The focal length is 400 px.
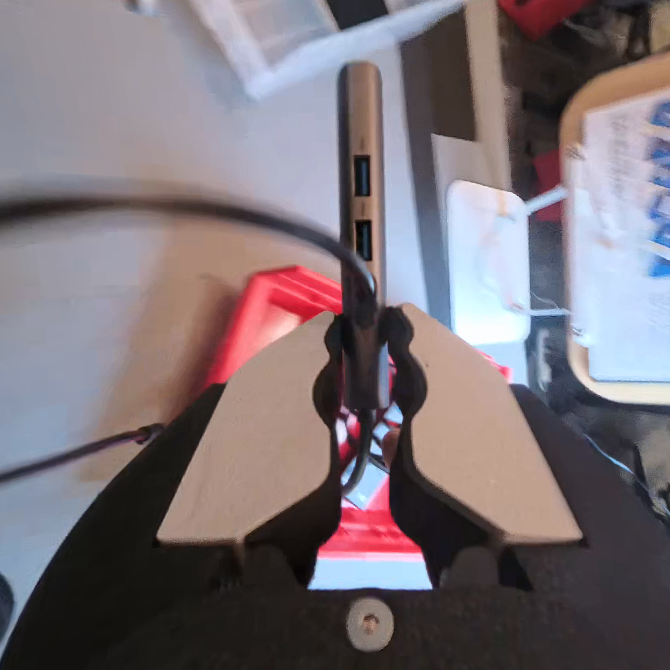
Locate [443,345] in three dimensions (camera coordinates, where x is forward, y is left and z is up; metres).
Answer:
(0.105, -0.030, -0.003)

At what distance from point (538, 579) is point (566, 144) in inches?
19.32

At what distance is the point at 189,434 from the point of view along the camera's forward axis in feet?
0.28

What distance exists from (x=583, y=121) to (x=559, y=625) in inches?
19.82

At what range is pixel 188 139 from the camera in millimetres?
376

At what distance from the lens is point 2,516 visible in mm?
310

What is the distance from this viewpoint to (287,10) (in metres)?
0.42

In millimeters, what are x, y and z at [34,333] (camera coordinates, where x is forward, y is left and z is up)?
(321, 220, 0)

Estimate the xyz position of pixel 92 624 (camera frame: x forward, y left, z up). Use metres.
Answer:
(0.055, 0.031, -0.038)

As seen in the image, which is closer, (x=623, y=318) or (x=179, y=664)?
(x=179, y=664)

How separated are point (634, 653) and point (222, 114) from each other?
1.462 ft

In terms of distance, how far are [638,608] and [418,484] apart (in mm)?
34

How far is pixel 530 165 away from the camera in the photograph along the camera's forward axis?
1.77 metres

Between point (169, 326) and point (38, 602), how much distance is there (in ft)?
1.07

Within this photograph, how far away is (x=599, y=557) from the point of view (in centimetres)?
5.6

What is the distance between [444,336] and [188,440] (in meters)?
0.07

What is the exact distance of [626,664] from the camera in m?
0.04

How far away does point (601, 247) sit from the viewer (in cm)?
40.2

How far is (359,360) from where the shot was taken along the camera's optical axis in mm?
127
